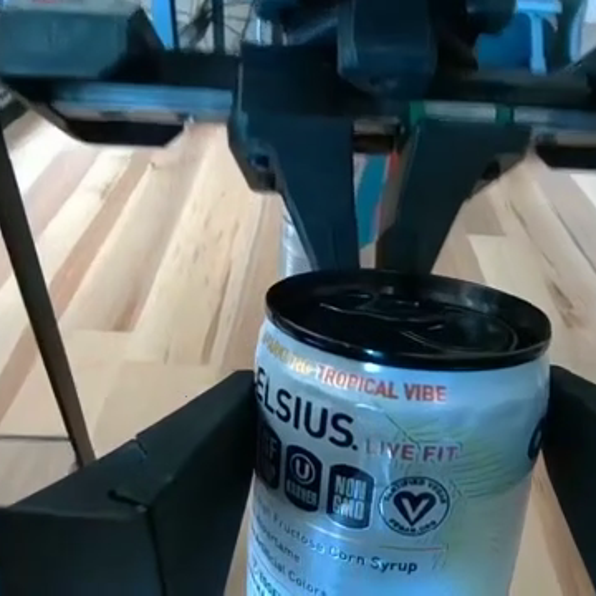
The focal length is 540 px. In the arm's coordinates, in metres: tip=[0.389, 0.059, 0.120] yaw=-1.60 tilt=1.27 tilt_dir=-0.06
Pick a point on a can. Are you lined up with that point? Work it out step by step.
Can: pixel (403, 361)
Going straight down, the gripper lands at: (399, 396)
Gap right in the image ~ -0.004 m
Gap up in the image ~ -0.018 m (measured in the arm's xy plane; from this camera angle, the point appears above the landing spot)
Image right, in the arm's axes = (cos(yaw), sin(yaw)) = (cos(-1.60), sin(-1.60)) = (-0.029, -1.000)
Image up, in the arm's axes = (-sin(yaw), cos(yaw)) = (1.000, -0.029)
Move = gap right * image right + gap up * image up = -0.004 * (-0.029, -1.000) + (-0.018) * (1.000, -0.029) = (-0.018, 0.005) m
Target = tip + move = (0.389, 0.059) + (-0.018, 0.005) = (0.371, 0.064) m
Distance to move = sqrt((-0.018)**2 + 0.005**2) = 0.019 m
Lined up (within 0.02 m)? 0.019 < 0.02, so yes
